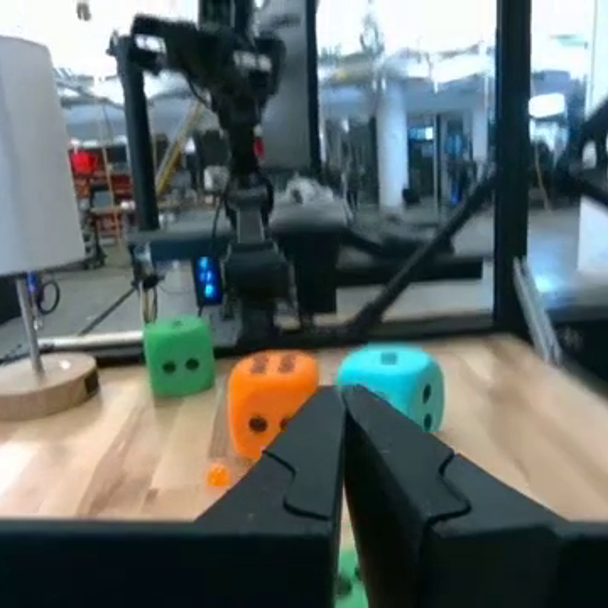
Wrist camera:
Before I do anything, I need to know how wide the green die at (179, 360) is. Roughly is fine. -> 3 in
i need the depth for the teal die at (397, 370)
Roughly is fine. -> 19 in
